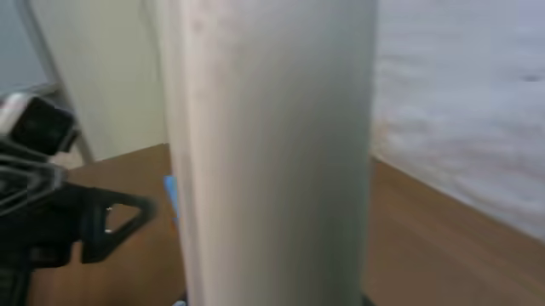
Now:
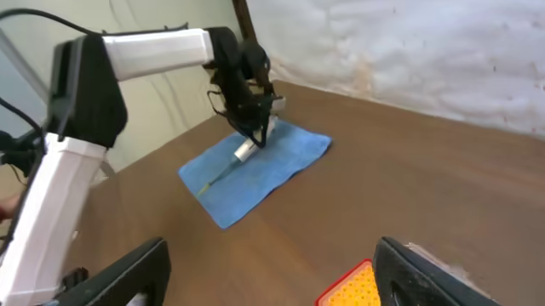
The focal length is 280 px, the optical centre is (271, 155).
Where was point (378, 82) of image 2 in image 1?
[392, 144]
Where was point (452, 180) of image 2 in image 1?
[457, 269]
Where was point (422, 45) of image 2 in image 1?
[448, 122]
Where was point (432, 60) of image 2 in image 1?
[454, 139]
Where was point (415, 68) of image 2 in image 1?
[434, 141]
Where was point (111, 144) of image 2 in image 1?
moved
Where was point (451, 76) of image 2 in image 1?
[471, 159]
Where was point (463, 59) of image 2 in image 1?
[487, 148]
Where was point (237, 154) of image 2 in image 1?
hidden
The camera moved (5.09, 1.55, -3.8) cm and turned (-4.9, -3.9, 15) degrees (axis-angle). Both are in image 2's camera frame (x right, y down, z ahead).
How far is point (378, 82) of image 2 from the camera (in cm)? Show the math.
Same point in image 1: (392, 144)
Lens distortion: small
Without the rotation = (392, 144) rotated by (4.9, 3.9, -15) degrees = (406, 84)
Disparity in x = 406 − 378 = 28 px
Pixels from centre = 406 − 271 = 135 px
Depth = (focal length × move right − pixels from centre × move ahead) ÷ disparity = (280 × 5.09 − 135 × (-3.8)) ÷ 28 = (1425.2 − (-513)) ÷ 28 = 1938.2 ÷ 28 = 69.2 cm
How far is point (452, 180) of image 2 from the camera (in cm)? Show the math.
Same point in image 1: (457, 269)
Lens distortion: small
Without the rotation = (457, 269) rotated by (4.9, 3.9, -15) degrees = (502, 192)
Disparity in x = 502 − 452 = 50 px
Pixels from centre = 502 − 271 = 231 px
Depth = (focal length × move right − pixels from centre × move ahead) ÷ disparity = (280 × 5.09 − 231 × (-3.8)) ÷ 50 = (1425.2 − (-877.8)) ÷ 50 = 2303 ÷ 50 = 46.1 cm
